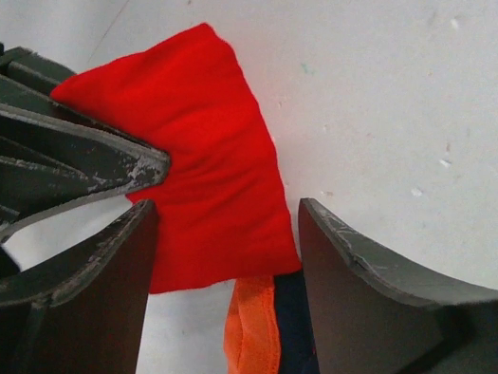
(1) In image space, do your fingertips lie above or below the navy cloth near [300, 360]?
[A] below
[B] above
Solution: B
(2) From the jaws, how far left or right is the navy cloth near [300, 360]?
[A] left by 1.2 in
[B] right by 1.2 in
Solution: B
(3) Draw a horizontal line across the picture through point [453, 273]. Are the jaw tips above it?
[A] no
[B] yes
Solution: B
